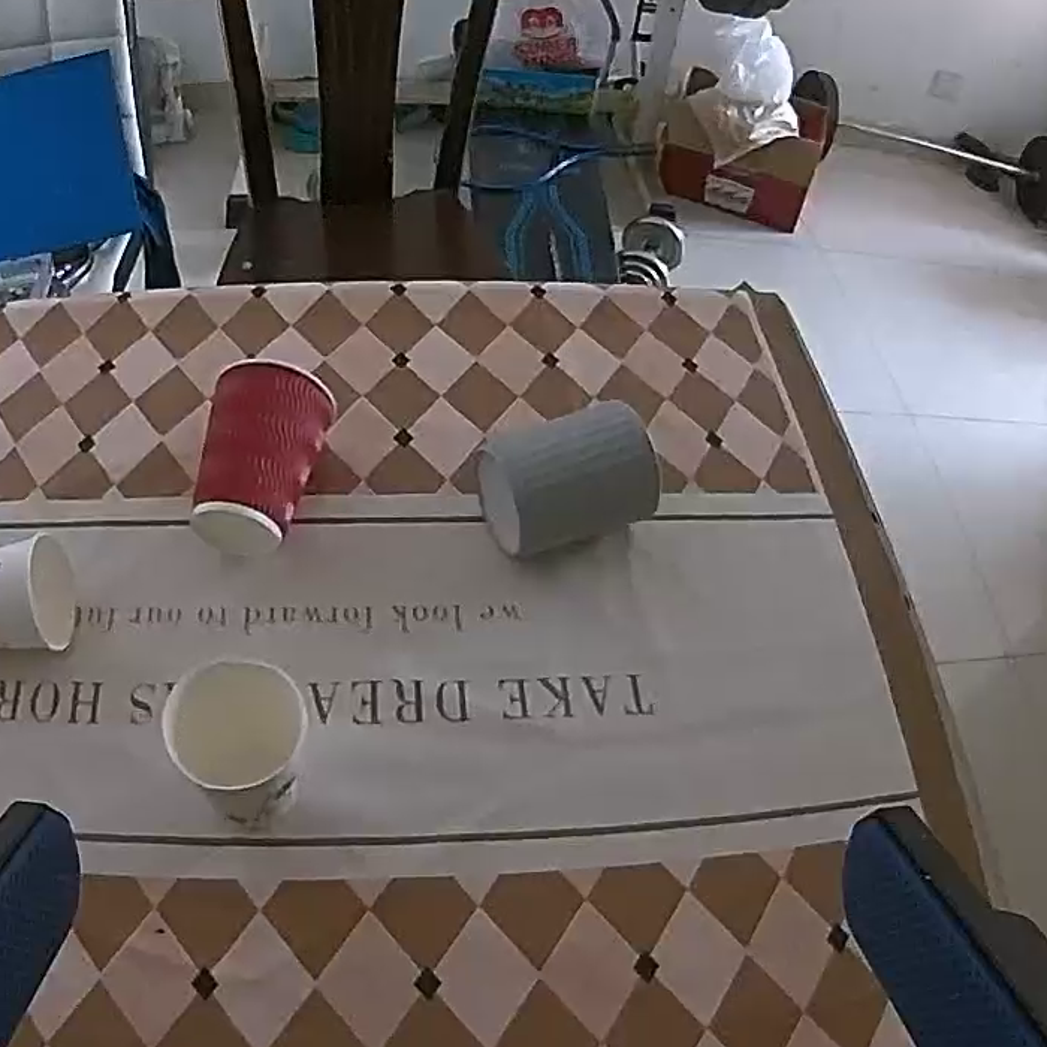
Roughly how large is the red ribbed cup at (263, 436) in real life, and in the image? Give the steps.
Actual size ~ 13.2 cm
Endpoints: (225, 552), (287, 364)
Size in pixels = sqrt((287 - 225)**2 + (552 - 364)**2) = 198 px
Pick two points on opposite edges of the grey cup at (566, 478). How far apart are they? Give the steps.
Actual size ~ 8.6 cm
Endpoints: (551, 421), (585, 547)
Size in pixels = sqrt((585 - 551)**2 + (547 - 421)**2) = 131 px
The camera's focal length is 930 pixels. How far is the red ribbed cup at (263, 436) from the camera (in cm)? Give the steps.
Depth = focal length * actual size / size in pixels = 930 * 13.2 / 198 = 62.0 cm
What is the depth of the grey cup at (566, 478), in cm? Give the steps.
Depth = focal length * actual size / size in pixels = 930 * 8.6 / 131 = 61.1 cm
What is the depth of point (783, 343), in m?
0.792
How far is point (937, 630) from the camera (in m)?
1.490
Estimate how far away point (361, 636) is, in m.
0.591
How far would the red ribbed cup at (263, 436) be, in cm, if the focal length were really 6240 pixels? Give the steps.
Depth = focal length * actual size / size in pixels = 6240 * 13.2 / 198 = 416.0 cm
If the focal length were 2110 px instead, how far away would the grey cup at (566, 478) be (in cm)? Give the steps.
Depth = focal length * actual size / size in pixels = 2110 * 8.6 / 131 = 138.5 cm
